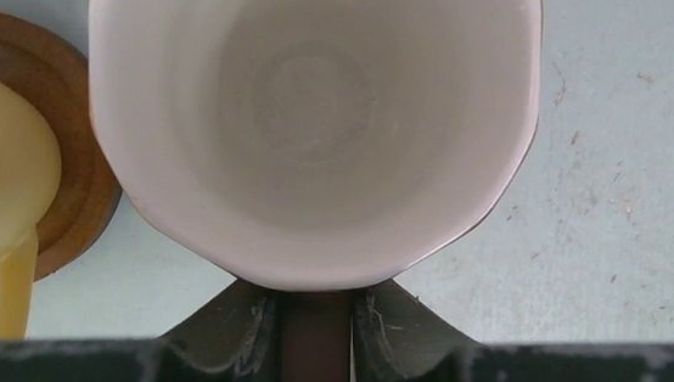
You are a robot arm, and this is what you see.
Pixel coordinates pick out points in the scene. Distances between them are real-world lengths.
The distance separating pixel <213, 11> and pixel <16, 88> is roughly 13cm.
The image puts pixel <213, 11> at a depth of 12cm.
From the viewpoint of this photo, pixel <16, 88> is 20cm away.
In this image, the depth of pixel <488, 177> is roughly 10cm.
Pixel <179, 142> and pixel <490, 107> are 6cm apart.
Measured point to point, pixel <488, 177> and pixel <434, 106> are 3cm apart.
The camera depth at pixel <490, 107> is 10cm.
From where the picture was taken, pixel <179, 142> is about 11cm away.
